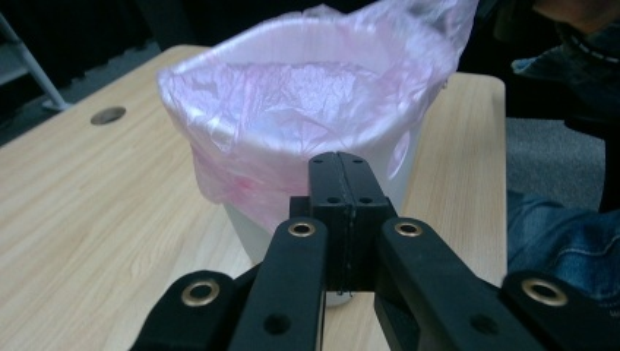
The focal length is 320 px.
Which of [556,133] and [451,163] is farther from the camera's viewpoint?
[556,133]

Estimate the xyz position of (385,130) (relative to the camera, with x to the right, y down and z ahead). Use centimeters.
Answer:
(3.4, -2.0, 14.2)

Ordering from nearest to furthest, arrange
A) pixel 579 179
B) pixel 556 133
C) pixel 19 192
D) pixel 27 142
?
pixel 19 192
pixel 27 142
pixel 579 179
pixel 556 133

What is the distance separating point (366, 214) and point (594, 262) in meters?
0.339

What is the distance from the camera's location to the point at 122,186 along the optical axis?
34.7 centimetres

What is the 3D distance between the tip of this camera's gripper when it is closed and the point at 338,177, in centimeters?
1.5

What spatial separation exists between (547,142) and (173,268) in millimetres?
1519

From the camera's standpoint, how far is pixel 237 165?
5.97 inches

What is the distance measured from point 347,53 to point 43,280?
0.308 metres

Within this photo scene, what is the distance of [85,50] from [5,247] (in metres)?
2.400

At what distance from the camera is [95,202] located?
13.02 inches

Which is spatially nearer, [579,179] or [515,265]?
[515,265]

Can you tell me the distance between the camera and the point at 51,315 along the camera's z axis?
24.3 centimetres

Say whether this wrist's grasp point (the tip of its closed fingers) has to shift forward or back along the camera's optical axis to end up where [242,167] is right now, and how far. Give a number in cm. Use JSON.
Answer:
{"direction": "forward", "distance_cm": 4.0}

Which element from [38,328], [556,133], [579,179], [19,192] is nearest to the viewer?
[38,328]

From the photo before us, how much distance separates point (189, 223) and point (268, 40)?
7.28 inches

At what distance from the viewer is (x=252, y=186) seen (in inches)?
6.26

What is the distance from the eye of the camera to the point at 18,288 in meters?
0.262

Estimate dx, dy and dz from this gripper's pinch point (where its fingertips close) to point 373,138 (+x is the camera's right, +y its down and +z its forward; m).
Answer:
(0.018, -0.018, 0.027)

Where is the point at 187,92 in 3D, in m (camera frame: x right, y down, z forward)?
(-0.062, -0.042, 0.161)

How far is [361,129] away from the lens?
0.459ft

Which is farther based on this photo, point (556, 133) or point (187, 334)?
point (556, 133)

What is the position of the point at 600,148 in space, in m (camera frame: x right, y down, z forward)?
(1.150, -0.109, 1.248)

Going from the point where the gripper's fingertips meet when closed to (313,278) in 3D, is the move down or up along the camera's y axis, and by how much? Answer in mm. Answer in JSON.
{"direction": "down", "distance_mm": 17}

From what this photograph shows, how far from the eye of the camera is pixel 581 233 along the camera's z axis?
1.067 feet

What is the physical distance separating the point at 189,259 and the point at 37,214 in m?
0.190

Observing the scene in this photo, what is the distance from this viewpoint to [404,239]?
2.81 inches
